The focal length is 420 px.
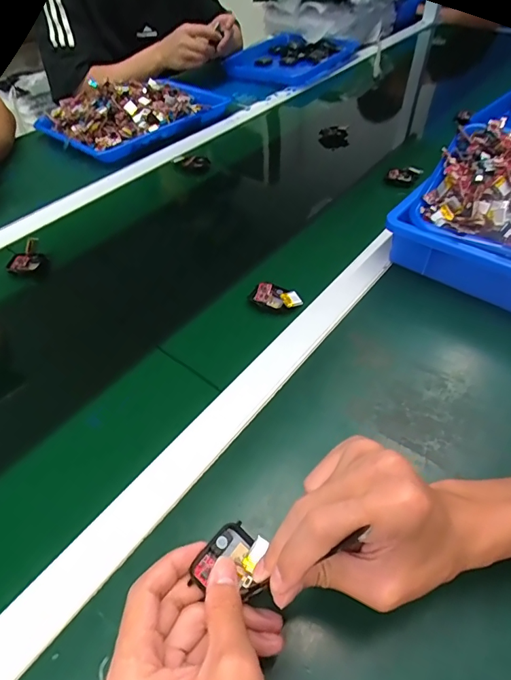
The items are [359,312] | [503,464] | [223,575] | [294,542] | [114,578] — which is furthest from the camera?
[359,312]

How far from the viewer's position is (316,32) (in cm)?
111.4

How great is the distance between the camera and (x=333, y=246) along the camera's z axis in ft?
2.810

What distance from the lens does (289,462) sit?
0.356 meters

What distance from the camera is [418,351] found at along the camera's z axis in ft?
1.466

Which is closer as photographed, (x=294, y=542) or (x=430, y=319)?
(x=294, y=542)

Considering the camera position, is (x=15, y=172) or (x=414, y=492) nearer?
(x=414, y=492)

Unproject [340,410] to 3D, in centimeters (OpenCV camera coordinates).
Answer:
(7.9, 6.6, 39.1)

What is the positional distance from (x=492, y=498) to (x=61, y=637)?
29.8cm

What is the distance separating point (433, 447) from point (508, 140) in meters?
0.406

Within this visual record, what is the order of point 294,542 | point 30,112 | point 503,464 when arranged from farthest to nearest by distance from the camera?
point 30,112 → point 503,464 → point 294,542

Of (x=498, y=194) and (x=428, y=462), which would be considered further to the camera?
(x=498, y=194)

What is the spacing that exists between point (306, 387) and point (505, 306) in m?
0.251

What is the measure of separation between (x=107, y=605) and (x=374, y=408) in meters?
0.265

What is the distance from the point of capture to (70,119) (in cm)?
77.9

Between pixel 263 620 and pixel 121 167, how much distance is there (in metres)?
0.724

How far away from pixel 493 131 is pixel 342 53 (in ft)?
2.433

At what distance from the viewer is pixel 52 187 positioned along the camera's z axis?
715mm

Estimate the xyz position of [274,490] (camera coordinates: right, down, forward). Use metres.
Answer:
(0.015, 0.123, 0.341)

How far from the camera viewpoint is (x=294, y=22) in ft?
3.715

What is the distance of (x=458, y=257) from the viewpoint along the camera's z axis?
0.459 metres

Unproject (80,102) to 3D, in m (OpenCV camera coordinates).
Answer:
(-0.338, -0.459, 0.812)

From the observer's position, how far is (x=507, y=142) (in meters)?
0.517
